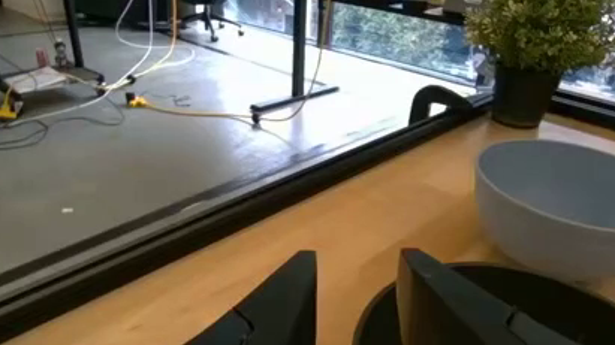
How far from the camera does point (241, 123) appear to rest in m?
2.859

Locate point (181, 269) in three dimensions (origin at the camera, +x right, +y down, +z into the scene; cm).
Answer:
(-9.6, 7.4, 36.8)

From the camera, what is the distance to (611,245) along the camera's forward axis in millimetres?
312

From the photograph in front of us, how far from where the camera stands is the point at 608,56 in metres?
0.564

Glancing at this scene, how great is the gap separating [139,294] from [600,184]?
393 mm

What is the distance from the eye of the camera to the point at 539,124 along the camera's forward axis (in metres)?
0.690

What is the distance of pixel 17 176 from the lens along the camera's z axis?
7.120 feet

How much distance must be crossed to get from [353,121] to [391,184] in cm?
249.4

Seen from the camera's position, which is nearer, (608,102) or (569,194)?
(569,194)

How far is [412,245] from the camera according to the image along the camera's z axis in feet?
1.343

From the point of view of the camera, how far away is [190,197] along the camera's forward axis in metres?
2.093

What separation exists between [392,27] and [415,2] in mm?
1487

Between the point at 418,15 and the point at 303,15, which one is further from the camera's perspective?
the point at 303,15

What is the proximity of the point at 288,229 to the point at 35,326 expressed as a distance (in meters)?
0.202

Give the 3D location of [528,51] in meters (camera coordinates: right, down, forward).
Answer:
(0.269, -0.147, 0.587)

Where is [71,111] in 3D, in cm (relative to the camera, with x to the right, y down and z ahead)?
(-139.7, -36.2, 288.9)

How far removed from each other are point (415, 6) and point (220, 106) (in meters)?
1.406

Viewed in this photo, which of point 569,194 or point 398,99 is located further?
point 398,99

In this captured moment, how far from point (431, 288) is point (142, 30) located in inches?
187.51

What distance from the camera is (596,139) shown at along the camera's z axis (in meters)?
0.654

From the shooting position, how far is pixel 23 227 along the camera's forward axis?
6.030ft

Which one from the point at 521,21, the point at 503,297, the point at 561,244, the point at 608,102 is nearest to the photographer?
the point at 503,297

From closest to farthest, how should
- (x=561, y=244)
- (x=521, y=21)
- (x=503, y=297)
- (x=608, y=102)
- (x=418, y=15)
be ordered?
(x=503, y=297) → (x=561, y=244) → (x=521, y=21) → (x=608, y=102) → (x=418, y=15)
